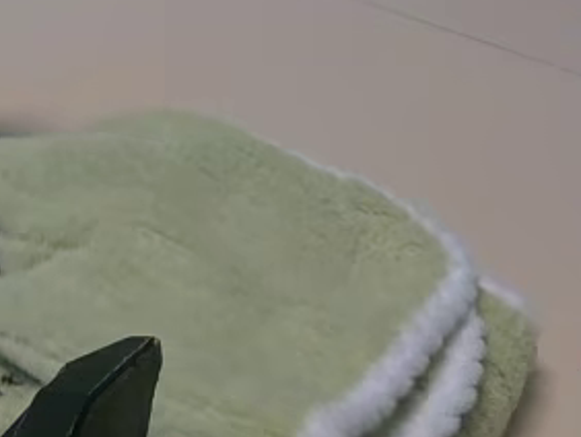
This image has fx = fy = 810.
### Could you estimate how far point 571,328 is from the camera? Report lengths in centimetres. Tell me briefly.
The camera sees point 571,328 at a depth of 27.4cm.

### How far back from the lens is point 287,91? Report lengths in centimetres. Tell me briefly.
The distance from the camera to point 287,91 is 40.5cm.

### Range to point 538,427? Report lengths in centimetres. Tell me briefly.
Measured from the camera, point 538,427 is 23.5cm away.

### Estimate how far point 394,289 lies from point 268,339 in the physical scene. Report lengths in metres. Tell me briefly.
Point 268,339 and point 394,289 are 0.039m apart.

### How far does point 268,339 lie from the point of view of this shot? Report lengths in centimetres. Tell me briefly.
The z-distance from the camera to point 268,339 is 20.3cm.

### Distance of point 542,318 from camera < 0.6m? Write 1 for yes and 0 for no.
1

